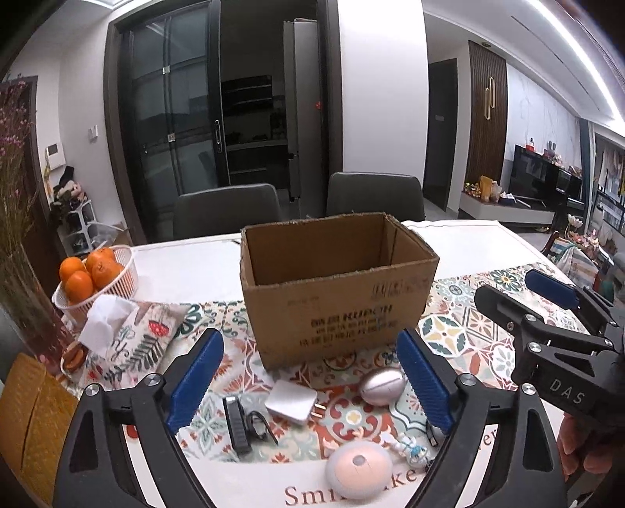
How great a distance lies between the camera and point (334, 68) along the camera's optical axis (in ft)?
3.334

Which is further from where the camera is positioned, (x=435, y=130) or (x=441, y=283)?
(x=435, y=130)

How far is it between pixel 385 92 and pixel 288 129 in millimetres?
681

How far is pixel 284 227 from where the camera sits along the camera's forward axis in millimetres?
343

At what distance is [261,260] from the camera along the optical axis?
0.364 metres

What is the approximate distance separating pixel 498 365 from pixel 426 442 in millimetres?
180

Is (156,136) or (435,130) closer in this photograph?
(156,136)

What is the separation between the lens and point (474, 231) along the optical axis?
650mm

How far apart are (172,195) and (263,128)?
1.986 metres

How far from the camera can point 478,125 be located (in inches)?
72.22

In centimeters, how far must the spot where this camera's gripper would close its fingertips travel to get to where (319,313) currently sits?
12.6

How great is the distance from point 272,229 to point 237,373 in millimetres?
212

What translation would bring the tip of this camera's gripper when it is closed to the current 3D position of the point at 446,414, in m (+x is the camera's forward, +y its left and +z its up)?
(-0.072, -0.046, -0.015)

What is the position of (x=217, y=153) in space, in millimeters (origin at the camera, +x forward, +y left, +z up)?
(1305, 576, 701)

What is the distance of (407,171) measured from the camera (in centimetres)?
141.6

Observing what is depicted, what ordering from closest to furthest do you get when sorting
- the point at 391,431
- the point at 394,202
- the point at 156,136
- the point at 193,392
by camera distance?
the point at 193,392
the point at 391,431
the point at 394,202
the point at 156,136

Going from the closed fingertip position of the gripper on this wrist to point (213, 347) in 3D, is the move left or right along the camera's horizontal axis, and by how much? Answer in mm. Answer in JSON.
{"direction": "left", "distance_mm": 45}

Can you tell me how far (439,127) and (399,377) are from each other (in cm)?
337.4

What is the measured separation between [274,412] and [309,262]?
22.9 cm

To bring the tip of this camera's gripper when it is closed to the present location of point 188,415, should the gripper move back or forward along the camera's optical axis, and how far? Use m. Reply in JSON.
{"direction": "back", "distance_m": 0.062}

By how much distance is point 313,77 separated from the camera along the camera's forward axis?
1.195m

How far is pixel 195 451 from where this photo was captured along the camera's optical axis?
0.649 ft

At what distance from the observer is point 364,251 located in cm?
39.2

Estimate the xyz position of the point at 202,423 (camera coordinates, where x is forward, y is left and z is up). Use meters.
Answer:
(0.233, 0.136, -0.199)

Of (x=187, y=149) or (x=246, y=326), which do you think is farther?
(x=187, y=149)

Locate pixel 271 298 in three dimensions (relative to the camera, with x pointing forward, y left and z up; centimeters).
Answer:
(23.0, 3.7, -3.2)

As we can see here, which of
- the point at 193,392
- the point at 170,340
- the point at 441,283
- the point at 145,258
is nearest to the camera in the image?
the point at 193,392
